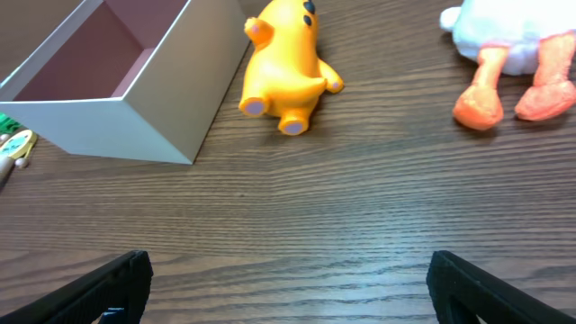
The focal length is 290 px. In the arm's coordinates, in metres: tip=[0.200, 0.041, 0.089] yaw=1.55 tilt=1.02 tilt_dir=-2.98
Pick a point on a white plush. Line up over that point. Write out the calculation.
White plush: at (508, 22)
Going straight down, the gripper lands at: (333, 304)
Offset right in the picture ≈ 0.137 m
Offset up in the picture ≈ 0.158 m
Picture right, in the arm's axes = (cos(yaw), sin(yaw)) = (cos(1.55), sin(1.55)) = (0.021, 1.000)
Picture up, in the arm's axes = (-sin(yaw), cos(yaw)) = (-1.000, 0.021)
Move = offset right × picture right + offset up × picture up = 0.137 × (0.021, 1.000) + 0.158 × (-1.000, 0.021) = (-0.155, 0.140) m
Goal = tip + move = (0.200, 0.041) + (-0.155, 0.140) = (0.045, 0.181) m
Length of the move = √((-0.155)² + 0.140²) = 0.209 m
Lined up before the move (within 0.02 m)? 0.209 ≥ 0.02, so no
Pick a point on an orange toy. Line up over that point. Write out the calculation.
Orange toy: at (289, 77)
Going straight down, the gripper lands at: (333, 304)
Offset right in the picture ≈ -0.013 m
Offset up in the picture ≈ 0.149 m
Picture right, in the arm's axes = (cos(yaw), sin(yaw)) = (cos(1.55), sin(1.55)) = (0.021, 1.000)
Picture up, in the arm's axes = (-sin(yaw), cos(yaw)) = (-1.000, 0.021)
Move = offset right × picture right + offset up × picture up = -0.013 × (0.021, 1.000) + 0.149 × (-1.000, 0.021) = (-0.149, -0.010) m
Goal = tip + move = (0.200, 0.041) + (-0.149, -0.010) = (0.051, 0.031) m
Length of the move = √((-0.149)² + (-0.010)²) = 0.149 m
Lined up before the move (within 0.02 m)? 0.149 ≥ 0.02, so no
